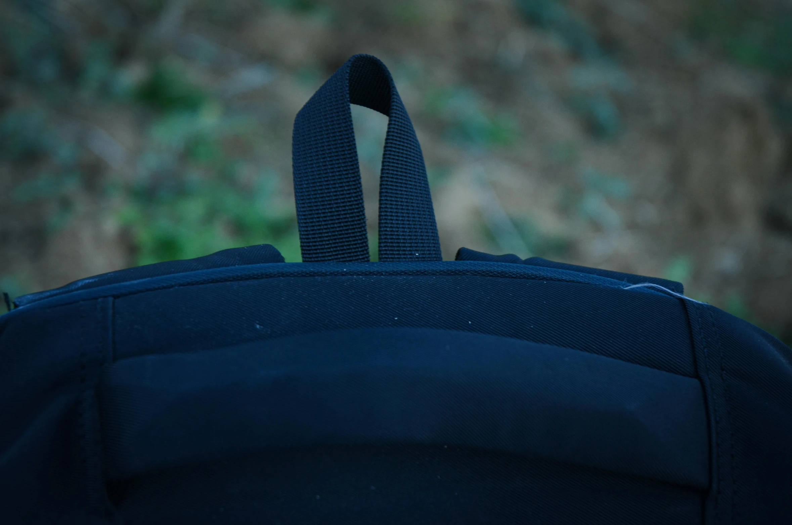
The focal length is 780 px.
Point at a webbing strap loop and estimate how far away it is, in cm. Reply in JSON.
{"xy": [343, 172], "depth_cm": 27.4}
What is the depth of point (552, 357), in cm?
23.2
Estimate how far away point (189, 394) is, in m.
0.21
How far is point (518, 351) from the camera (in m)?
0.23
